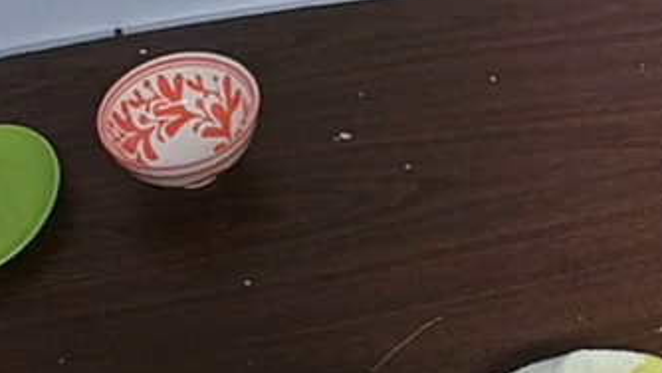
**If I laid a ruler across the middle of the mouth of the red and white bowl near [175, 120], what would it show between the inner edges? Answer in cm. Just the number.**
11

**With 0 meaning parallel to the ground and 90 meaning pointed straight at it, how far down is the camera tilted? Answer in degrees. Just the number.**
50

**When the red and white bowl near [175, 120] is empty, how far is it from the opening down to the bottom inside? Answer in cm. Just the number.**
5

